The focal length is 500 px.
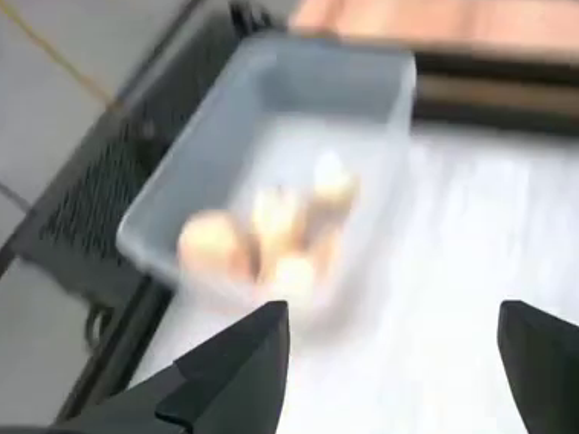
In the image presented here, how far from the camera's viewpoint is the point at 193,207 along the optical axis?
1.045ft

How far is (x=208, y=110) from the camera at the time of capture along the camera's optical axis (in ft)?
1.073

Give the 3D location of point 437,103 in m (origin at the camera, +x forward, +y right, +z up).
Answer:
(0.360, 0.110, 0.084)

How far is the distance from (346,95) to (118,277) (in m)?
0.199

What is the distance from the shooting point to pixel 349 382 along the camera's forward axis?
0.876 feet

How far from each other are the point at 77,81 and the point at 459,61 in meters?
1.843

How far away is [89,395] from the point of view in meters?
0.292

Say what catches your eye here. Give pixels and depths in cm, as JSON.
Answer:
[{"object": "translucent white basket", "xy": [281, 164], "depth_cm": 37.4}]

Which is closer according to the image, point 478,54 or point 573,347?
point 573,347

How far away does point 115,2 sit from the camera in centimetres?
220.1

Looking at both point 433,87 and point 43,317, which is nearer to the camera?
point 433,87

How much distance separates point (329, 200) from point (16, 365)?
3.730 feet

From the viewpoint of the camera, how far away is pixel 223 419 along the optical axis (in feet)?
0.223

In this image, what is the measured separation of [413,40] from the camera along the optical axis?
40.8 cm

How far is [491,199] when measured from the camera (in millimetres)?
312

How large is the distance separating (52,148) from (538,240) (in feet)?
5.663

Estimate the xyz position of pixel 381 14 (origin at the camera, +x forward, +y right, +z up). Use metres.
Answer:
(0.450, 0.084, 0.183)

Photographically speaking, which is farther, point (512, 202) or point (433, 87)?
point (433, 87)
